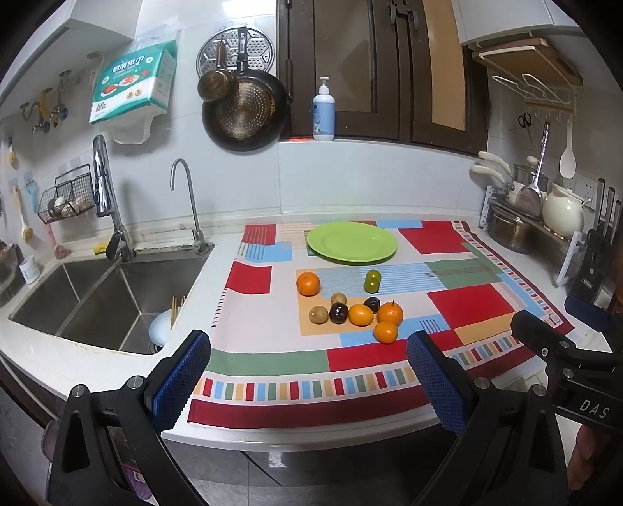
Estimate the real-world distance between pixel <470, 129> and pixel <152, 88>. 98 cm.
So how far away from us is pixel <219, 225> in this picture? 65 cm.
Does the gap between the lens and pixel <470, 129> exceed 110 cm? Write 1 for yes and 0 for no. 0
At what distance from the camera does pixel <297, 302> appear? 40 cm.
